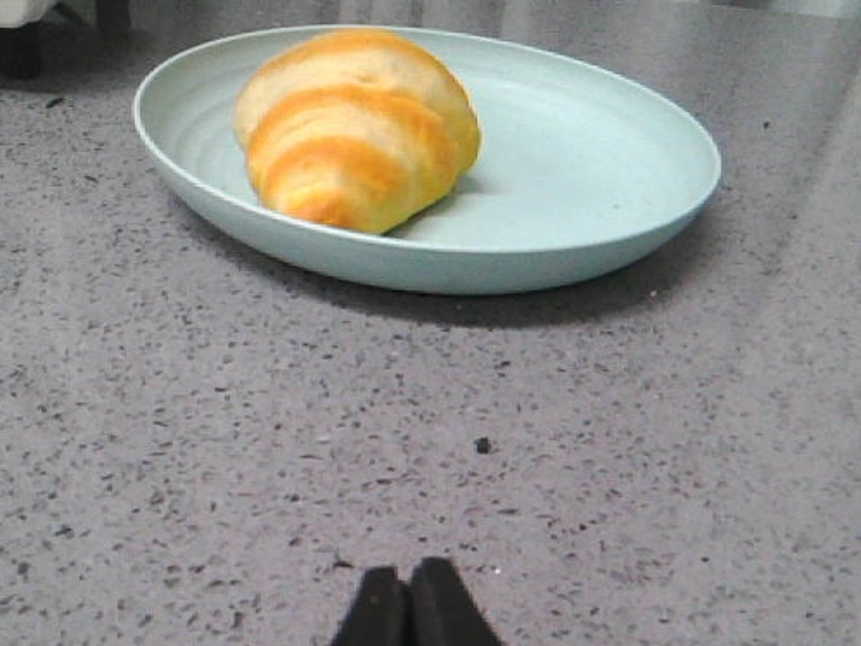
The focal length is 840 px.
Question: A puck slides from the pale mint-green round plate at pixel 593,168 horizontally toward the left border of the image. Will it go over the image's central vertical line?
[A] no
[B] yes
Answer: B

Question: Ignoring the half of the frame that the part of the pale mint-green round plate at pixel 593,168 is missing from, which half remains to look at, left or right?
[A] left
[B] right
Answer: B

